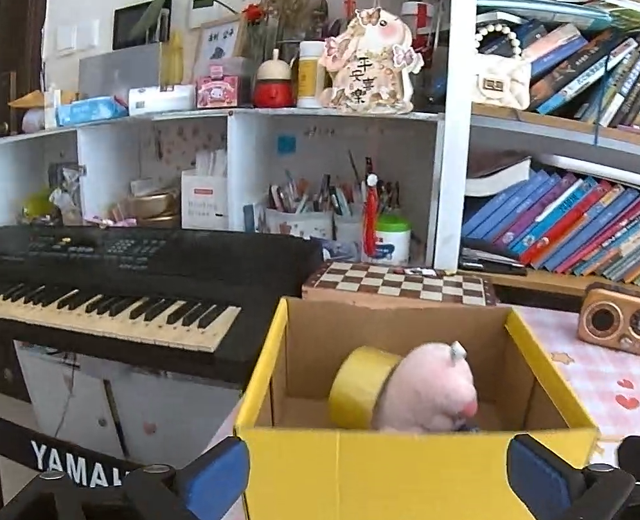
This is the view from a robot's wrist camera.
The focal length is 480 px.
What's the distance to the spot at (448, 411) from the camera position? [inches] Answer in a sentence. Measured from the camera, the spot at (448, 411) is 14.3 inches away.
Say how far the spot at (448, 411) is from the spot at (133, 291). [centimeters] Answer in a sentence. In the real scene, the spot at (448, 411) and the spot at (133, 291) are separated by 58.0 centimeters, point to point.
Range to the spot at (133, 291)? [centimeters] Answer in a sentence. Looking through the camera, the spot at (133, 291) is about 76.0 centimeters away.
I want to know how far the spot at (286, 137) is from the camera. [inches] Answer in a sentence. The camera is separated from the spot at (286, 137) by 44.4 inches.
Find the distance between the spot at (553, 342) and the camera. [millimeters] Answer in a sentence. The distance between the lens and the spot at (553, 342) is 642 millimeters.
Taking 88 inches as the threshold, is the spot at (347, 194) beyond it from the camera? No.
